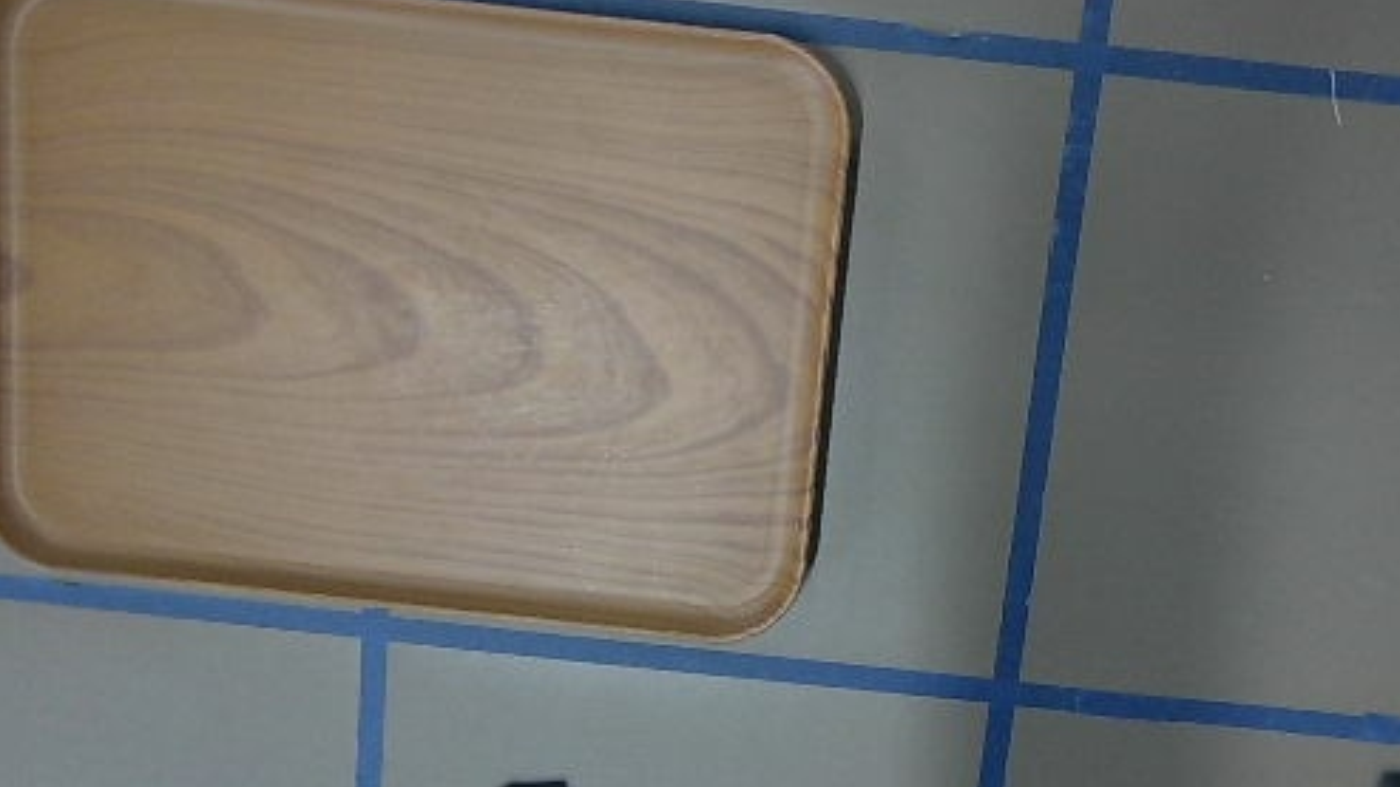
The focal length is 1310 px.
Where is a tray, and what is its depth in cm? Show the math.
Pixel: (379, 296)
Endpoints: (360, 596), (422, 0)
Apparent span = √((422 - 360)² + (596 - 0)²) = 599 px
Physical span ≈ 22.4 cm
Distance from the camera = focal length × physical span / apparent span = 1310 × 22.4 / 599 = 49.0 cm
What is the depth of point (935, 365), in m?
0.48
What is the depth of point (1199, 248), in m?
0.47
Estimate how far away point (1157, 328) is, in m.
0.48
